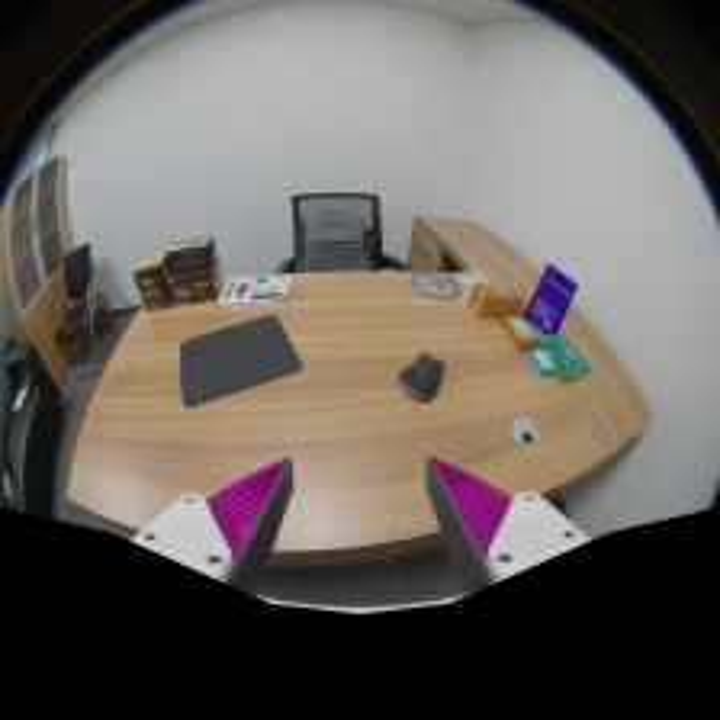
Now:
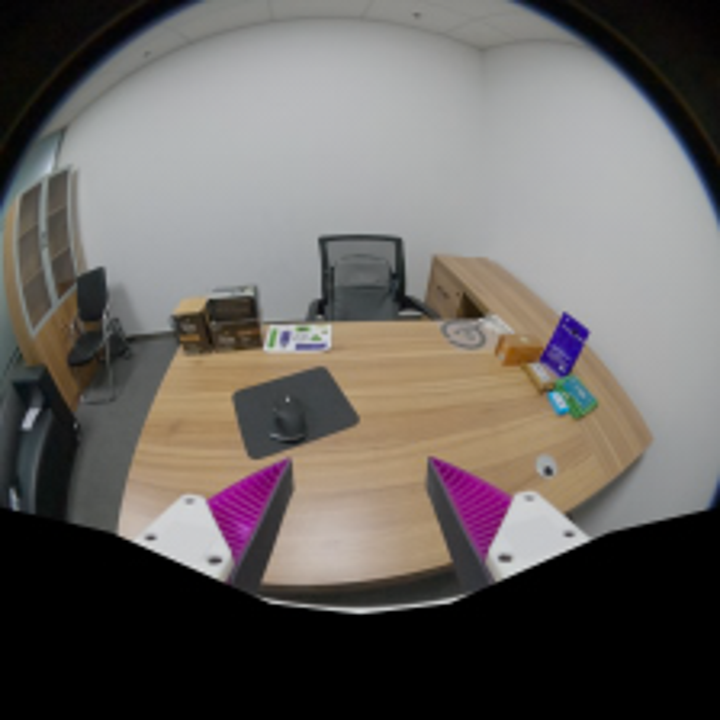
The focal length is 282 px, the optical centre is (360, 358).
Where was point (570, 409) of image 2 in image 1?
[556, 370]
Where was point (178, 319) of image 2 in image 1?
[138, 275]
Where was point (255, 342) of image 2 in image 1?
[210, 294]
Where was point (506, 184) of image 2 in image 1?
[493, 147]
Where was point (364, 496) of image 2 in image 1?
[296, 450]
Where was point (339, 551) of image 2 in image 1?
hidden
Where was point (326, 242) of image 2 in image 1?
[298, 200]
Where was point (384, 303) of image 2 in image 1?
[357, 259]
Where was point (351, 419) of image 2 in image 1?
[294, 366]
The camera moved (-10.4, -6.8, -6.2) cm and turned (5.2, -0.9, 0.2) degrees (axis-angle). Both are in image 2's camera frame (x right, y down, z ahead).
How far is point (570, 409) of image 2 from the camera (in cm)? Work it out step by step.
Match in image 1: (556, 370)
Lens distortion: too large to triangulate
Depth by eye: about 63.1 cm
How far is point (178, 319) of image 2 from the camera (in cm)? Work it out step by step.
Match in image 1: (138, 275)
Lens distortion: too large to triangulate
Depth by eye: about 65.3 cm
